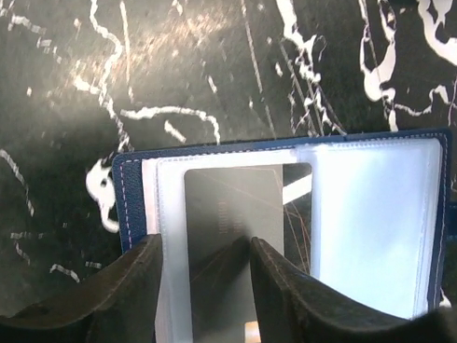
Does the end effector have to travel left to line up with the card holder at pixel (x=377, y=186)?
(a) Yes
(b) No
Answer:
b
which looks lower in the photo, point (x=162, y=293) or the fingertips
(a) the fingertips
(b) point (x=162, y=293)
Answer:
b
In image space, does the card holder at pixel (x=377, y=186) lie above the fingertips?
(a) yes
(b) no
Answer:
a
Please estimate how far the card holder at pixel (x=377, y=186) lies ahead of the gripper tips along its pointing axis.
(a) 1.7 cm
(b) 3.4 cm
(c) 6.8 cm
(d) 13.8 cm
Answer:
b
